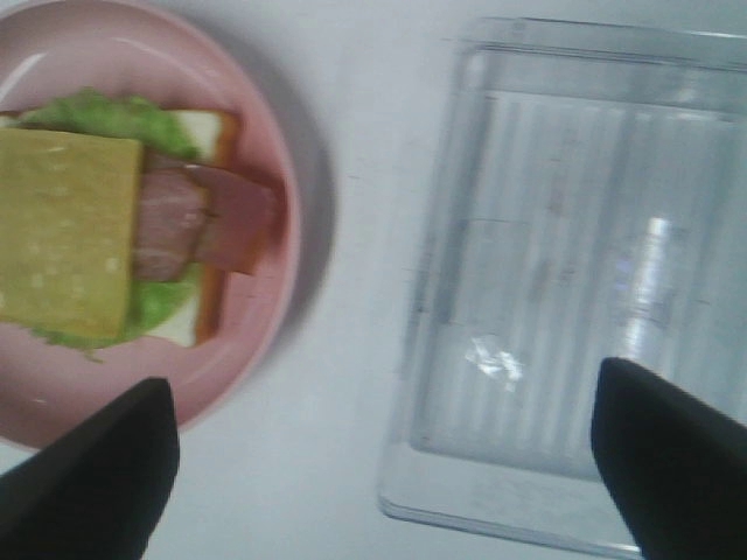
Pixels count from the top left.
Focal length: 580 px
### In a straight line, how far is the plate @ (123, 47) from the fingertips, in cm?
about 23.6 centimetres

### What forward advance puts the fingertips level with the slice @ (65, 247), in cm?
about 14.8 centimetres

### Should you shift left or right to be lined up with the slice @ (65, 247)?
left

